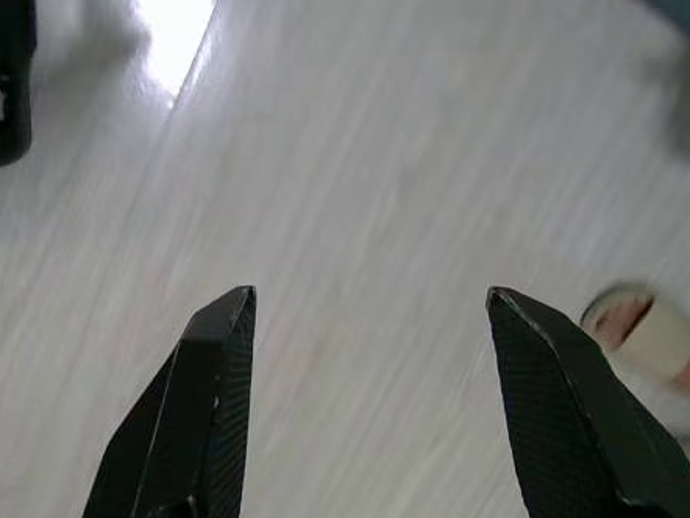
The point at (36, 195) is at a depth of 22.4 inches.
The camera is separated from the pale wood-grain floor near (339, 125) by 24.1 inches.
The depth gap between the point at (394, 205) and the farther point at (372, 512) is 6.0 inches.
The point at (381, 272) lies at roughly 27.0 inches from the camera.
